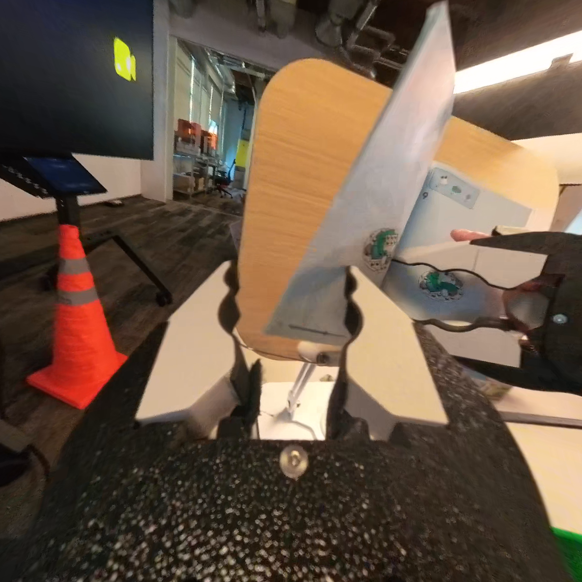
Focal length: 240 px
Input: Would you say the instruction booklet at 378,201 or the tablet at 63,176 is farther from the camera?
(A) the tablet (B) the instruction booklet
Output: A
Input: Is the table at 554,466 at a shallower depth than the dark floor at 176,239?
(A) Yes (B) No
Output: A
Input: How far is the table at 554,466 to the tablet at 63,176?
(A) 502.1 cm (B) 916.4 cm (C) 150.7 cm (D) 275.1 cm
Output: C
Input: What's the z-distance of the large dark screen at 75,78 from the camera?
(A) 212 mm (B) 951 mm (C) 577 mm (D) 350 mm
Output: B
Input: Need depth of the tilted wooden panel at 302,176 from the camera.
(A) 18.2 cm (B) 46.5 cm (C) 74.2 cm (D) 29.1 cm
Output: A
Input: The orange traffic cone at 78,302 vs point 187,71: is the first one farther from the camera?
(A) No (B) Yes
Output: A
